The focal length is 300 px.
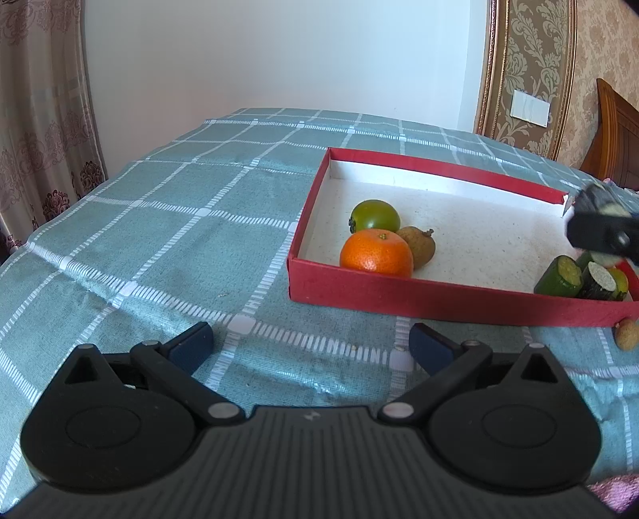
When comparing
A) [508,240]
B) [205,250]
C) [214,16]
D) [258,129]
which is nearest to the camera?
[205,250]

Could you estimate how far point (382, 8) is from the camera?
606mm

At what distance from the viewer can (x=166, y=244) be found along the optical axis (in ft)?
0.724

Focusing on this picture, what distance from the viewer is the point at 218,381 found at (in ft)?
0.442

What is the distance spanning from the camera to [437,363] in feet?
0.350

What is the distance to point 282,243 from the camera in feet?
0.744

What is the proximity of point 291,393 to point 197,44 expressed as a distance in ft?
2.955

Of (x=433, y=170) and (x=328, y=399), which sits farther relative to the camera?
(x=433, y=170)

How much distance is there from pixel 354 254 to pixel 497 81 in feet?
2.823

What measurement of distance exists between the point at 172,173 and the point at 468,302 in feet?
1.121

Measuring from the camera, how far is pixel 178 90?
2.390ft

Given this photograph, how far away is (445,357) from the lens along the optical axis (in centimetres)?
10.1

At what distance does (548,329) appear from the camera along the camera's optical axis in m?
0.155

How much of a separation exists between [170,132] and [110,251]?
29.76 inches

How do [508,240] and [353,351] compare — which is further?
[508,240]

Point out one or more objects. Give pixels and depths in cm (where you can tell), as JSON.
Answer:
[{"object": "brown longan", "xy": [417, 245], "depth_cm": 18.7}, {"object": "green fruit", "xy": [374, 216], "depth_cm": 20.2}, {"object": "dark eggplant slice", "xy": [599, 281]}, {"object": "red box", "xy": [420, 295], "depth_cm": 15.3}, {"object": "small longan", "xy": [626, 334]}]

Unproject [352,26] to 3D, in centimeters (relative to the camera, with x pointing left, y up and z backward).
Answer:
(-11.3, 62.6, -64.3)

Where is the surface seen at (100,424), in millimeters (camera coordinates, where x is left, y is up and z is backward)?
(47, -38, -45)
